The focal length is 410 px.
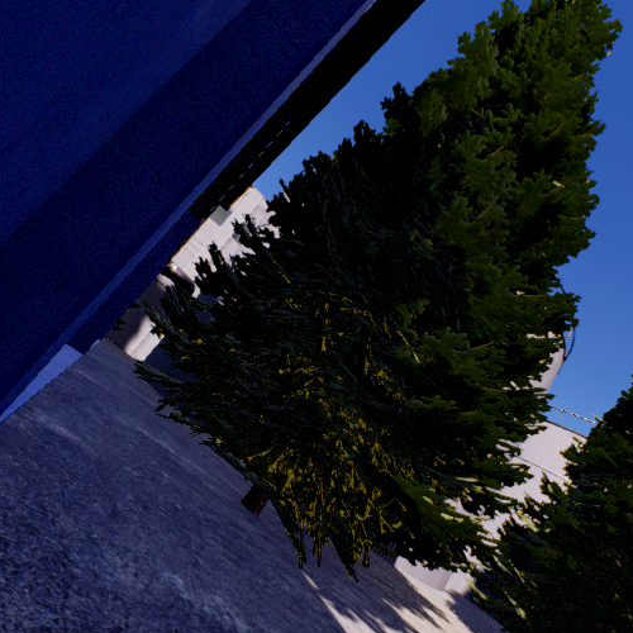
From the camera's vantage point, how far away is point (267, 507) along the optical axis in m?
8.12

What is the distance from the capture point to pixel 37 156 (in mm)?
1842

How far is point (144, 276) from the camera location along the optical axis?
11771 millimetres

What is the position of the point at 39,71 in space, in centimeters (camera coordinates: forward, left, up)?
(142, 92, 81)

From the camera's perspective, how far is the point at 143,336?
91.0 feet

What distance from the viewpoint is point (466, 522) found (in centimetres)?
464

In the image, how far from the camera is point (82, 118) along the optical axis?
6.42 ft

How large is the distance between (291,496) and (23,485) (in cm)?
360

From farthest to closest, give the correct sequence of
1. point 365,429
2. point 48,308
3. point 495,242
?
point 365,429 → point 495,242 → point 48,308

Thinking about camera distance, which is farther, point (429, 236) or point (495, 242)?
point (429, 236)

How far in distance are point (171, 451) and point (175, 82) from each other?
20.1ft

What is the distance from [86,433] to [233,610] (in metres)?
2.93

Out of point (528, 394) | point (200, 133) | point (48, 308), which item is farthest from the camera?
point (528, 394)

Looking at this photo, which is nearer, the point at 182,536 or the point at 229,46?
the point at 229,46

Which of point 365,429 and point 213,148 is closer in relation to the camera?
point 213,148

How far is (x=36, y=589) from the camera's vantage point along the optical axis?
193cm

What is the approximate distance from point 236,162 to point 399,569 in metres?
14.6

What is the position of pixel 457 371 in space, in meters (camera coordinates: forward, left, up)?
(5.07, -1.80, -0.72)

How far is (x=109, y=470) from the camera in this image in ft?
13.7

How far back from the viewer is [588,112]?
890 cm

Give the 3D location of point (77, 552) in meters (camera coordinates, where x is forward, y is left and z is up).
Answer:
(2.44, 1.48, -1.48)

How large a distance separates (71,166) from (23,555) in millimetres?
2104

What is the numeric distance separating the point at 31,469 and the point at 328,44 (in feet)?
13.2
